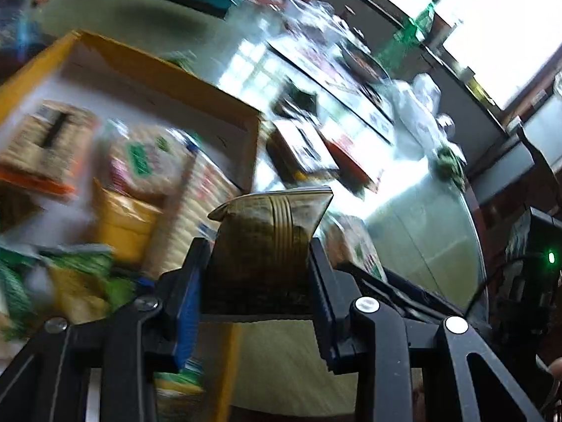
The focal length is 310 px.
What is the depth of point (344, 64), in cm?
70.7
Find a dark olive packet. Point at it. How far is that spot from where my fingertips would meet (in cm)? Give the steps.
Where the fingertips would meet: pixel (253, 250), depth ≈ 13.1 cm
Dark olive packet: pixel (271, 235), depth ≈ 10.8 cm
Ahead = object depth - fingertip depth = 10.8 - 13.1 = -2.3 cm
Right of the fingertips ≈ 0.6 cm
Down from the fingertips ≈ -1.2 cm
Total distance = √(ahead² + right² + down²) = √((-2.3)² + 0.6² + (-1.2)²) = 2.7 cm
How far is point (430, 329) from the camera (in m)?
0.067
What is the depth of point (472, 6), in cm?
122.7
